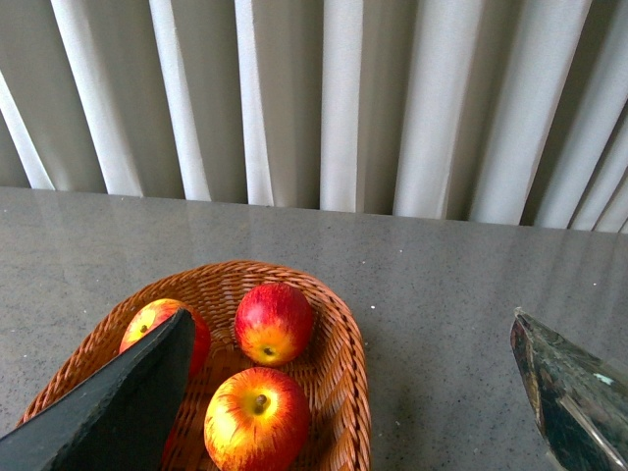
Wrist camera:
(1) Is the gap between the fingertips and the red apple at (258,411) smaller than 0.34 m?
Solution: yes
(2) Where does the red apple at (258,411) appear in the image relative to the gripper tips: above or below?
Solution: below
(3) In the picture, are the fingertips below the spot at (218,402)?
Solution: no
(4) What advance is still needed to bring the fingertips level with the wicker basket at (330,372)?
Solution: 15.7 cm
